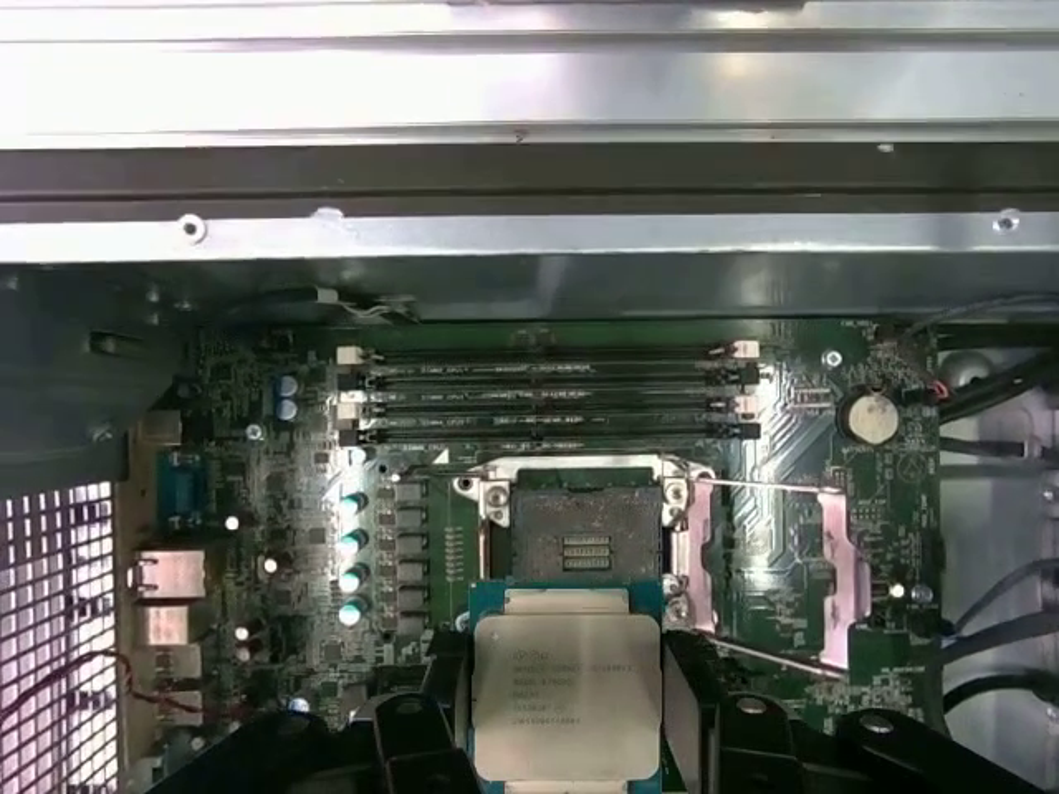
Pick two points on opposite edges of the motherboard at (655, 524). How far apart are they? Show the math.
Physical size: about 30.7 cm
Opposite edges: (158, 524), (937, 524)
Apparent size = 937 - 158 = 779 px
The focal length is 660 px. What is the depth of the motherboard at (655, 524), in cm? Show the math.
Distance = focal length * physical size / apparent size = 660 * 30.7 / 779 = 26.0 cm
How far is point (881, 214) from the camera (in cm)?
11.1
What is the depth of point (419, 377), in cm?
25.7
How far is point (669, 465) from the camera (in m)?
0.26
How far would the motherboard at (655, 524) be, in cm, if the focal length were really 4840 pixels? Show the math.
Distance = focal length * physical size / apparent size = 4840 * 30.7 / 779 = 190.7 cm
